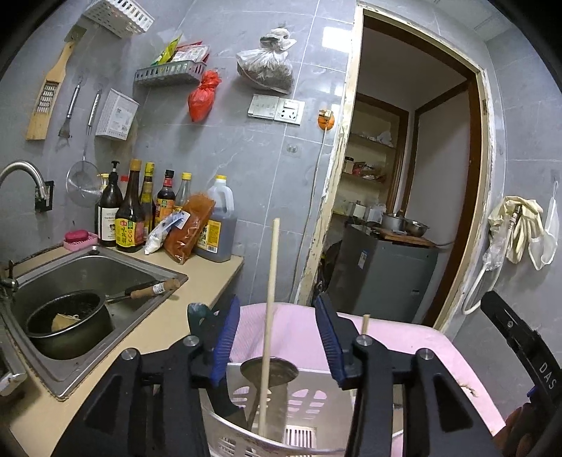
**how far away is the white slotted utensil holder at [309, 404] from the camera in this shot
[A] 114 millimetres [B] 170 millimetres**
B

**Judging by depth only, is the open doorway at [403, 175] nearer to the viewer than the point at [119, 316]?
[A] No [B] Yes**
A

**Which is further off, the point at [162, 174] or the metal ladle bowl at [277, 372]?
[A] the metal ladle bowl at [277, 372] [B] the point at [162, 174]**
B

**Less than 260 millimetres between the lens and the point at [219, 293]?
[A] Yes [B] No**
B

